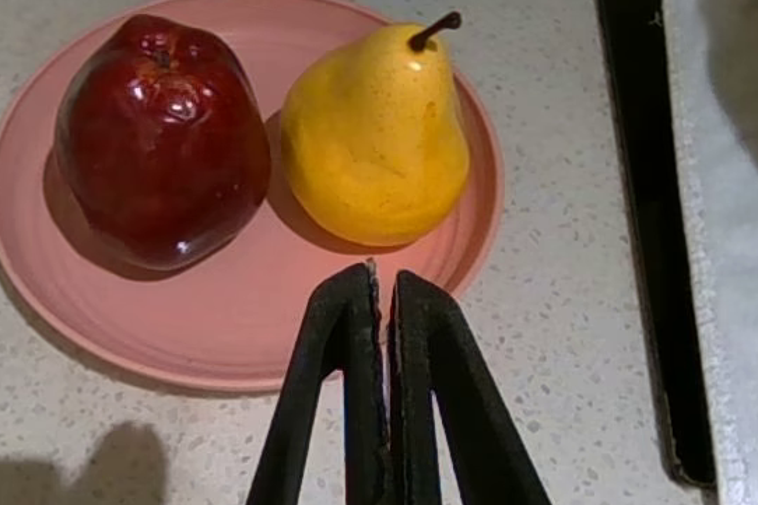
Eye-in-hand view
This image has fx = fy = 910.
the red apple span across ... 7.5 centimeters
